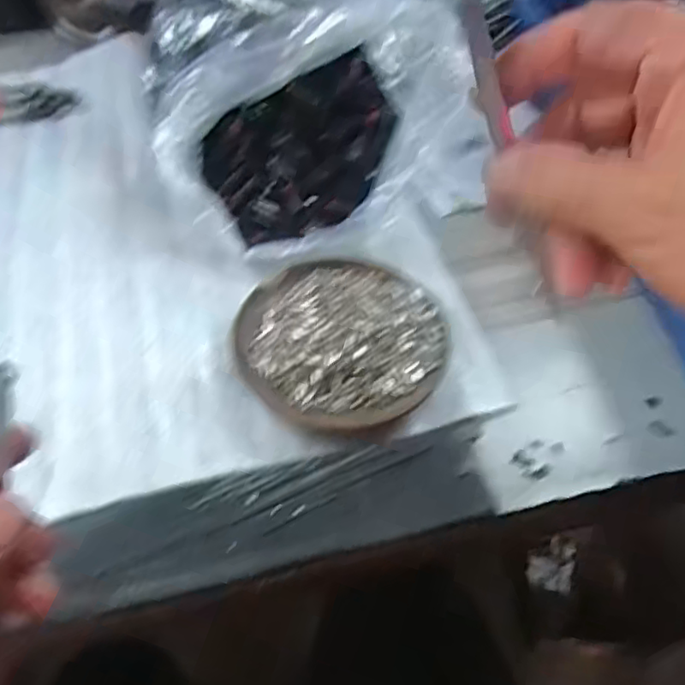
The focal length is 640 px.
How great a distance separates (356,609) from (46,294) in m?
0.284

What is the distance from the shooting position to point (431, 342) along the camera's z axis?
1.141ft

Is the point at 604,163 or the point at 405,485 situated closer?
the point at 604,163

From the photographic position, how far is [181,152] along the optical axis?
1.297ft

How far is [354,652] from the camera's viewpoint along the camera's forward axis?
1.378 ft

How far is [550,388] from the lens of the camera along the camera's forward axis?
35.4cm

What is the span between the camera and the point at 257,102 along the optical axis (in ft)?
1.405

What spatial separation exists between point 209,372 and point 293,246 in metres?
0.093

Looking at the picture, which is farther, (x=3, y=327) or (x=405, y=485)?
(x=3, y=327)

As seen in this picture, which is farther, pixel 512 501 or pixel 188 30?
pixel 188 30

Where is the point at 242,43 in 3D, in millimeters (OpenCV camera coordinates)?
(-62, -186, 401)

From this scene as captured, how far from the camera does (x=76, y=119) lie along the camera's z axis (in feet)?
1.659

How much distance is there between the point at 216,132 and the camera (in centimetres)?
42.8

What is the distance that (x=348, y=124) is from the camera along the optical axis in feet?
1.434

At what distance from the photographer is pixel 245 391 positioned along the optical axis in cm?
34.5

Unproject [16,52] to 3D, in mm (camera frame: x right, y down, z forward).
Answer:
(-286, -254, 565)

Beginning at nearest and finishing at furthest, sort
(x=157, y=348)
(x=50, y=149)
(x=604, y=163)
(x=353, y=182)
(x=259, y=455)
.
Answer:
1. (x=604, y=163)
2. (x=259, y=455)
3. (x=157, y=348)
4. (x=353, y=182)
5. (x=50, y=149)

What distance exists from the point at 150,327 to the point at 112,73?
272 millimetres

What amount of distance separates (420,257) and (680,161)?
242 millimetres

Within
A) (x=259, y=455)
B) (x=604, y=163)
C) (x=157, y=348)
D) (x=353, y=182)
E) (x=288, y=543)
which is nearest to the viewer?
(x=604, y=163)

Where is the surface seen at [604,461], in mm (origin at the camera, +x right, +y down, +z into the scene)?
(133, 60, 327)

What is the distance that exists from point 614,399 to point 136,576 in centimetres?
25.8

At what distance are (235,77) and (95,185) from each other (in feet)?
0.421
